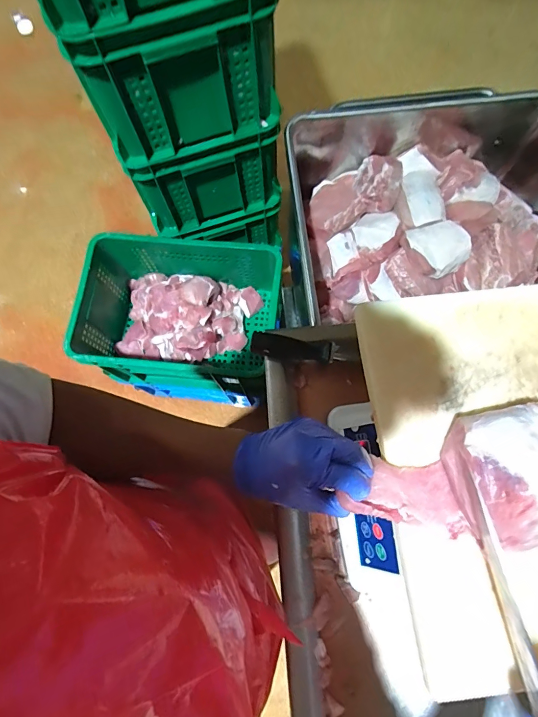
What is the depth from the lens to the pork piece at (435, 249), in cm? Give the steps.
Opposite edges: (420, 227), (455, 271)
True span across the line of sight ≈ 13.9 cm
Span in the image = √((455 − 420)² + (271 − 227)²) = 56 px
Focal length ≈ 390 px
Distance from the camera = focal length × true span ÷ span in the image = 390 × 13.9 ÷ 56 = 96.8 cm
